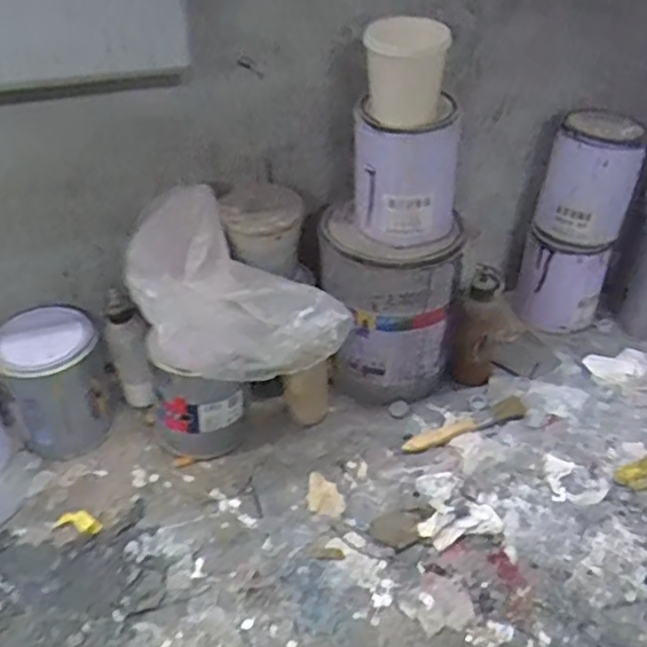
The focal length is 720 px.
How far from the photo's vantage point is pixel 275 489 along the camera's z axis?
0.75 meters

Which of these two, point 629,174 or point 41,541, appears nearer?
point 41,541

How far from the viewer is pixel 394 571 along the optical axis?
67.6 cm

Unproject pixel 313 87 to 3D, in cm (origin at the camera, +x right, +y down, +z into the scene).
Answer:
(-1.1, -24.9, 75.2)

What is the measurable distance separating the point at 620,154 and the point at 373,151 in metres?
0.31

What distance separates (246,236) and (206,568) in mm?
329

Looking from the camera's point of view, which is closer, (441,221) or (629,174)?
(441,221)

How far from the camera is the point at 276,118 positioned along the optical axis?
0.77 meters

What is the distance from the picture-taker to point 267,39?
0.71 metres

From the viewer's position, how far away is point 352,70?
73.3 cm

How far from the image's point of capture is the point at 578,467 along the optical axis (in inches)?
30.30

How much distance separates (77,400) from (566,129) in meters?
0.61

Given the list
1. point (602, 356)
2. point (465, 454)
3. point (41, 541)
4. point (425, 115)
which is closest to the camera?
point (425, 115)

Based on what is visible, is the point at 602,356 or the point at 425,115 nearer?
the point at 425,115

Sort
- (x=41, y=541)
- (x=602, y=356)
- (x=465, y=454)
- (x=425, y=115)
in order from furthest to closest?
(x=602, y=356)
(x=465, y=454)
(x=41, y=541)
(x=425, y=115)

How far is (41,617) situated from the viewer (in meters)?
0.65

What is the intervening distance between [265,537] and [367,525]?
103 millimetres

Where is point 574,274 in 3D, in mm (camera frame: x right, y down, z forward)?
(310, -61, 882)

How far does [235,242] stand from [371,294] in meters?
0.15

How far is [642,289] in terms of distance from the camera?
883 mm

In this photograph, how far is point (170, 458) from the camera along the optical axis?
79.5cm

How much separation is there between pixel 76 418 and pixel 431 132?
1.543 ft

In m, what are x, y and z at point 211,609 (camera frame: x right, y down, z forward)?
(-0.102, 0.261, 0.656)
